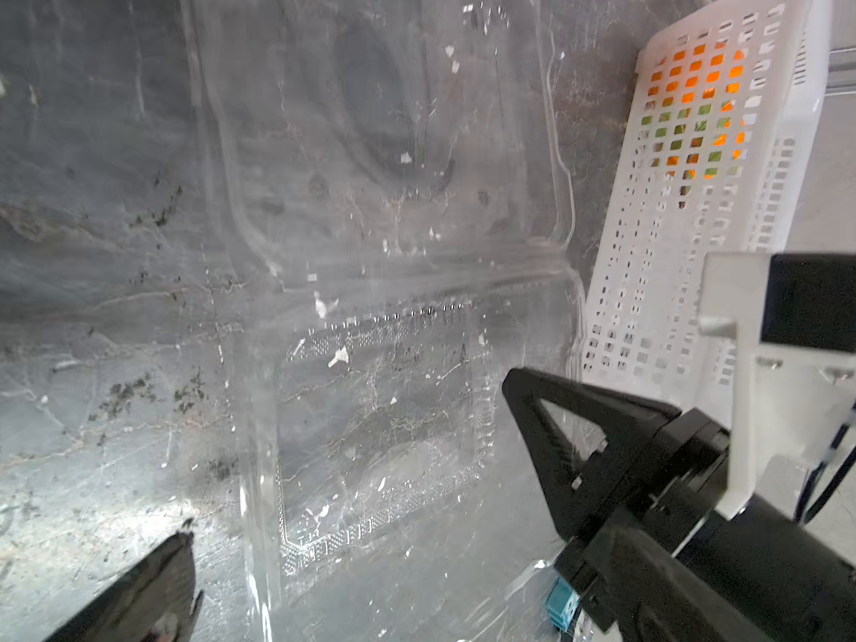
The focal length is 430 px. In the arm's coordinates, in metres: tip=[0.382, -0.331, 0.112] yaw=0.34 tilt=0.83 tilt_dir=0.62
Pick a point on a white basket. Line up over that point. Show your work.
White basket: at (713, 162)
Spot straight below the gripper: (223, 419)
Offset right in the image ~ 0.310 m
Offset up in the image ~ 0.095 m
Image right, in the arm's axes = (cos(yaw), sin(yaw)) = (cos(0.34), sin(0.34)) = (0.943, 0.333)
Image up, in the arm's axes = (-sin(yaw), cos(yaw)) = (-0.333, 0.943)
Move = offset right * image right + offset up * image up = 0.310 * (0.943, 0.333) + 0.095 * (-0.333, 0.943) = (0.261, 0.193) m
Goal = tip + move = (0.382, -0.331) + (0.261, 0.193) = (0.643, -0.138) m
Length of the move = sqrt(0.261**2 + 0.193**2) = 0.325 m
Lined up before the move (within 0.02 m)? 0.325 >= 0.02, so no
